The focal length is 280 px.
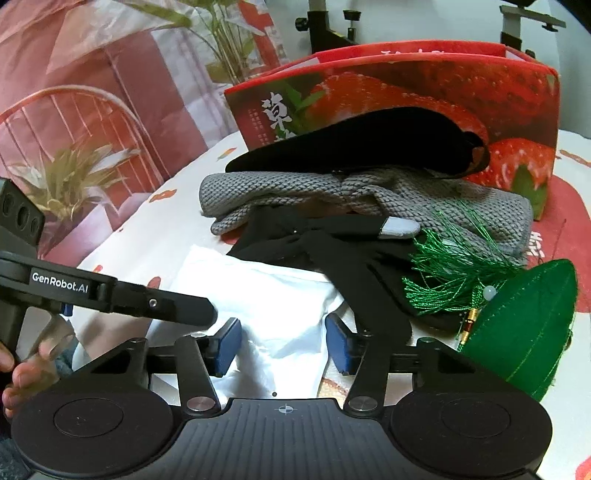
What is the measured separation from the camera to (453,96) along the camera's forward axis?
137 millimetres

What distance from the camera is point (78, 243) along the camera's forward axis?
367mm

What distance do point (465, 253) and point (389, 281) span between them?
5.3 cm

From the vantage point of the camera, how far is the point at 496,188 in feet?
0.535

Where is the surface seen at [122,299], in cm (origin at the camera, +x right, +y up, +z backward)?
(-8.2, -2.2, -12.1)

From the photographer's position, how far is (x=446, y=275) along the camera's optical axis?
0.139m

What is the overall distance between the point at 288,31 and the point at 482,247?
121.8 cm

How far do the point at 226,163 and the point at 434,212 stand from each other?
36.5 cm

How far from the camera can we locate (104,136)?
0.364m

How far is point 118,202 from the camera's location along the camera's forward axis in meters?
0.417

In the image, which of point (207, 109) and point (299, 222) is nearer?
point (299, 222)

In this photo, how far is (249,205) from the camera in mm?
242

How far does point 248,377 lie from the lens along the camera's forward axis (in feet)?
0.471

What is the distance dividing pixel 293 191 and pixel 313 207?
0.067ft

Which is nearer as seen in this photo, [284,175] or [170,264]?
[284,175]

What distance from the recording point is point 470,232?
0.490 feet

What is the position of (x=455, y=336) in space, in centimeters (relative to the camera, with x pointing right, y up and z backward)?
(9.5, -4.4, -12.7)

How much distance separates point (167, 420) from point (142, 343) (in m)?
0.043

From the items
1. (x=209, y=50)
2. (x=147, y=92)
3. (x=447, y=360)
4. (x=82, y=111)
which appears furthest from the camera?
(x=209, y=50)

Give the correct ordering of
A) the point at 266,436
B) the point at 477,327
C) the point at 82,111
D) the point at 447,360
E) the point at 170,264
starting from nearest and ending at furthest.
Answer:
the point at 266,436 < the point at 447,360 < the point at 477,327 < the point at 170,264 < the point at 82,111

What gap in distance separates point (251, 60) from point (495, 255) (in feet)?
2.259

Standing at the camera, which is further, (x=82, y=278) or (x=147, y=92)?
(x=147, y=92)

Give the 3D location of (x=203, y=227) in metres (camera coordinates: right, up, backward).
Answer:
(-0.093, 0.034, -0.308)
